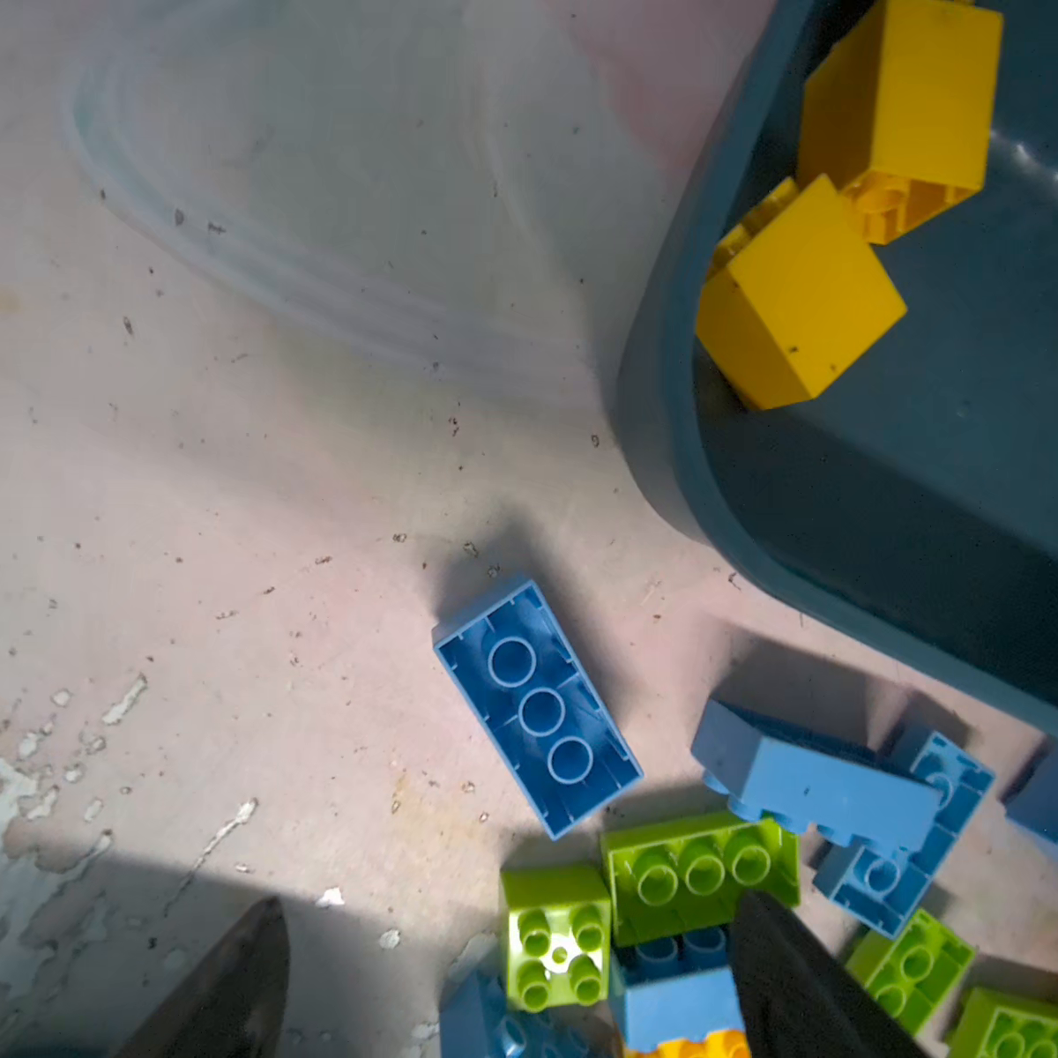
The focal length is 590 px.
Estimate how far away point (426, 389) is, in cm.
16.9
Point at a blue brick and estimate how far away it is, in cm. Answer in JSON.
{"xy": [504, 648], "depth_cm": 17.0}
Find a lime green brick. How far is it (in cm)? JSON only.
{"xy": [686, 865], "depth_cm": 19.1}
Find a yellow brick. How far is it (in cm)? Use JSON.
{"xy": [897, 100], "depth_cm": 14.4}
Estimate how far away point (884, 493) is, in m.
0.192
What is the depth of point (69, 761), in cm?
16.8
